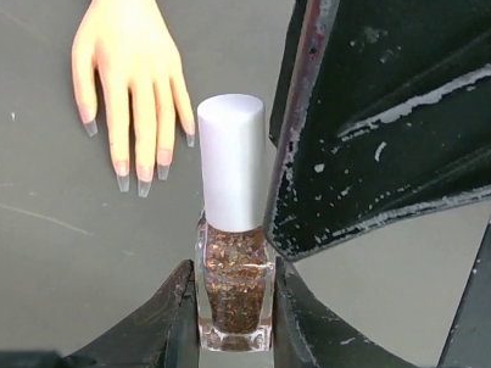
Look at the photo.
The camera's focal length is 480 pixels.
the white cap max extent ... 3 cm.
the white cap camera range ... 10 cm.
Distance (the bottle at pixel (x=234, y=255), the white cap at pixel (x=232, y=118)) ... 3 cm.
estimated depth of the bottle ... 12 cm.
